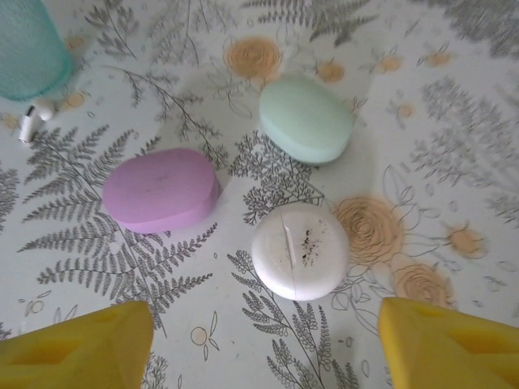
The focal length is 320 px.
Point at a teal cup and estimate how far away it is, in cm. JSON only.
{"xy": [24, 44], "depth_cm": 19.2}
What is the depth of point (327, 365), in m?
0.150
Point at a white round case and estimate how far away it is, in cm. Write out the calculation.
Pixel: (301, 251)
Edges: (251, 252), (348, 252)
Size in pixels = 348 - 251 = 97 px
Actual size ≈ 4.7 cm
Distance = focal length · actual size / size in pixels = 320 · 4.7 / 97 = 15.5 cm
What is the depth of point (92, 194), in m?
0.190
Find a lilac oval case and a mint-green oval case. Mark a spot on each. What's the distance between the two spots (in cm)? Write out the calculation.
Lilac oval case: at (160, 190), depth ≈ 16.1 cm
Mint-green oval case: at (306, 120), depth ≈ 17.7 cm
Difference across the image ≈ 8.6 cm
Depth difference = 17.7 - 16.1 = 1.6 cm
Straight-line distance = √(difference across the image² + depth difference²) = √(8.6² + 1.6²) = 8.7 cm
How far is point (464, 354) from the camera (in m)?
0.060
